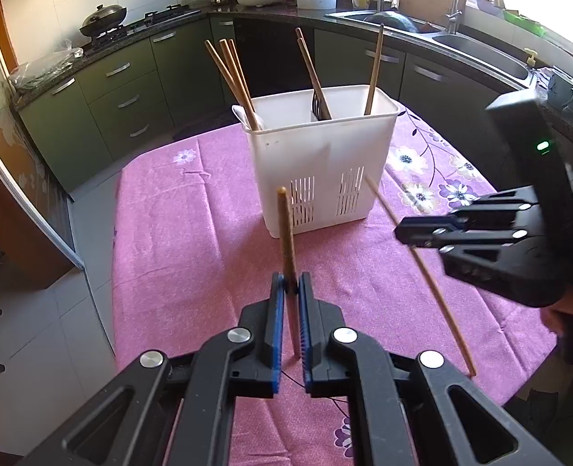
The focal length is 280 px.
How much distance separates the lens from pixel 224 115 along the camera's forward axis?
178.9cm

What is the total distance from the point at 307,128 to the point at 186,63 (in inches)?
65.17

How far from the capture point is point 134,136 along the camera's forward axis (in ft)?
4.958

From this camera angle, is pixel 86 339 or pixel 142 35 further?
pixel 142 35

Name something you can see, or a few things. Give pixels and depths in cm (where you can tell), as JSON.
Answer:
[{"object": "white caddy", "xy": [323, 161], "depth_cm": 25.0}, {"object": "red-tipped chopstick", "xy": [288, 234]}]

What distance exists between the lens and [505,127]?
92mm

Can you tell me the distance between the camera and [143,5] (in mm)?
1283

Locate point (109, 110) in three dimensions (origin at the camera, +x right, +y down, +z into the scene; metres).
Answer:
(-1.043, -0.694, 1.271)

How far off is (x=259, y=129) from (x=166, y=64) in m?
1.587

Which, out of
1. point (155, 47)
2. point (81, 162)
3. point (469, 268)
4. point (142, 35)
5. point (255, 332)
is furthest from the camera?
point (81, 162)

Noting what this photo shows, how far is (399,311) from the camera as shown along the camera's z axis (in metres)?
0.274

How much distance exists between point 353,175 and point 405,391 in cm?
23.7

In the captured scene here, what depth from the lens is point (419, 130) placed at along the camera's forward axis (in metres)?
0.465

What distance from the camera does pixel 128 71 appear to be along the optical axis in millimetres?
1193

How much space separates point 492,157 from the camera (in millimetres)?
634

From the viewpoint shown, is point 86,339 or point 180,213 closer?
point 180,213

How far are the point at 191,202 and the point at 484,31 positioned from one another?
133.0 cm

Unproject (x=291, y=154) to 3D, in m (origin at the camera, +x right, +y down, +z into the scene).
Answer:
(0.004, -0.068, 0.234)
